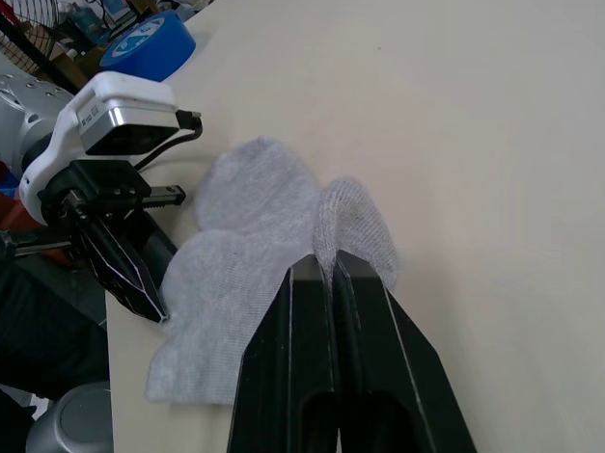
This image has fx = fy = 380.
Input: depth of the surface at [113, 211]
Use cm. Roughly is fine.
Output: Looks like 22 cm.
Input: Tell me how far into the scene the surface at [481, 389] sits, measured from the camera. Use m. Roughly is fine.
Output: Around 0.13 m.
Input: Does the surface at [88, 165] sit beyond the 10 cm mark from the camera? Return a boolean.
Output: True
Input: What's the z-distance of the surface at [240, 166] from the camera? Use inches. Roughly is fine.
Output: The camera is 10 in from the surface at [240, 166].
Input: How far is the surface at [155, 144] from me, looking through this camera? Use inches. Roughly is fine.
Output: Maybe 9 in.
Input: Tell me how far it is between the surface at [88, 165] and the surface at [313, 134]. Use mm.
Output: It comes to 142 mm.
